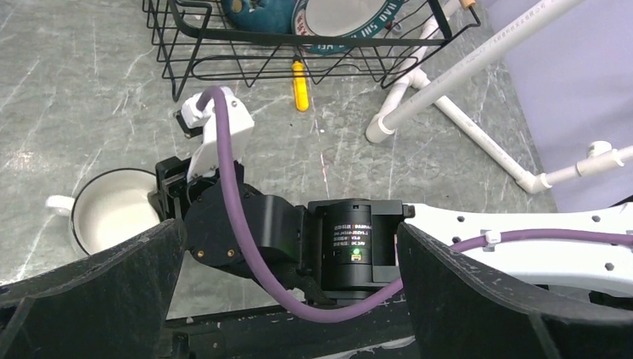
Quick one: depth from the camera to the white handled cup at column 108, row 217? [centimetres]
about 39.6cm
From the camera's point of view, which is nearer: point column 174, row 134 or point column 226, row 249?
point column 226, row 249
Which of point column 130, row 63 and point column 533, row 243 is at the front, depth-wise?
point column 533, row 243
